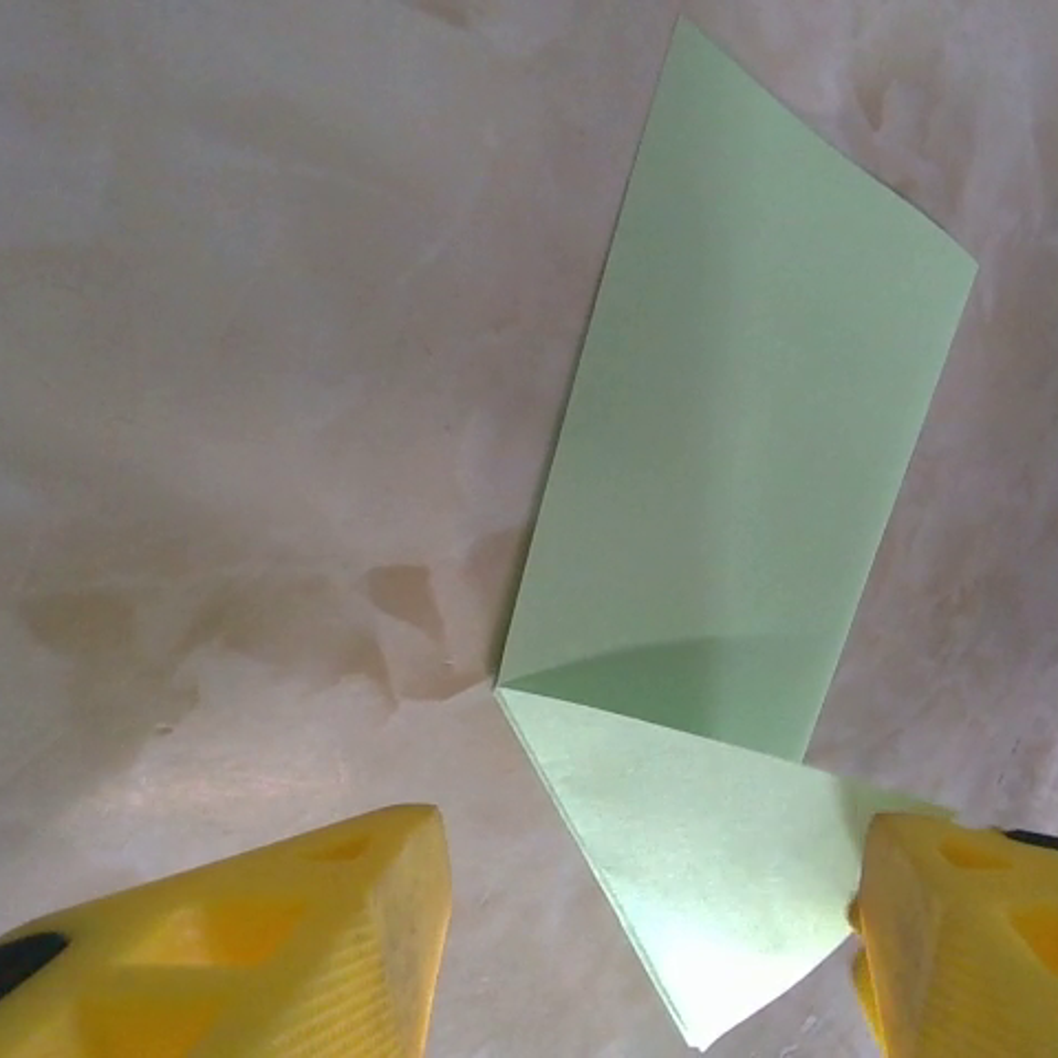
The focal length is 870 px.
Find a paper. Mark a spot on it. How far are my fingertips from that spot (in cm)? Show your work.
Where the fingertips would meet: pixel (656, 852), depth ≈ 9.4 cm
Paper: pixel (779, 309), depth ≈ 15.2 cm
Forward = object depth - fingertip depth = 15.2 - 9.4 = 5.8 cm
Right of the fingertips ≈ 2.2 cm
Down from the fingertips ≈ -7.4 cm
Distance = √(forward² + right² + down²) = √(5.8² + 2.2² + (-7.4)²) = 9.7 cm
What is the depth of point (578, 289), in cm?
12.0
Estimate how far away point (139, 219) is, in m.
0.08
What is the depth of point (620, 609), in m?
0.15
